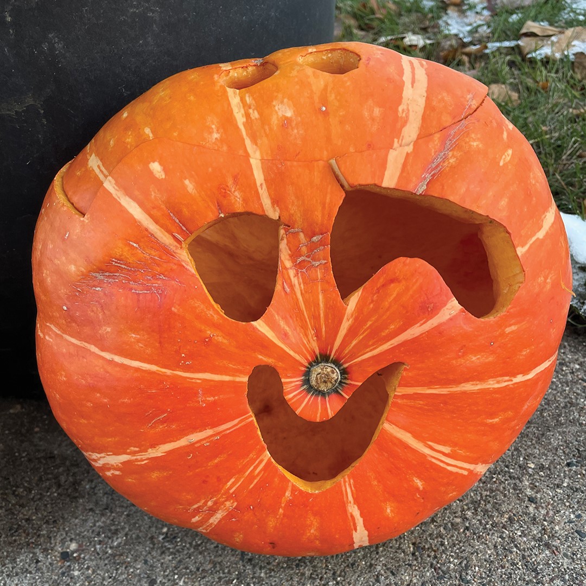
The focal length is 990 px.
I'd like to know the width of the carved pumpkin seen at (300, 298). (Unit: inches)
Probably around 11.8 in.
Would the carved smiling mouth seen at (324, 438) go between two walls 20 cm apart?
Yes
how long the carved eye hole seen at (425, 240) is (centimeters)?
12.5 cm.
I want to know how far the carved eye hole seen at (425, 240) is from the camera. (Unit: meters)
Approximately 0.640 m.
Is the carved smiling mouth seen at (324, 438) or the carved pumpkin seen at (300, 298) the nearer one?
The nearer one is the carved pumpkin.
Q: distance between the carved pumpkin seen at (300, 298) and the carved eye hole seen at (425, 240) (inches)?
That's roughly 5.3 in.
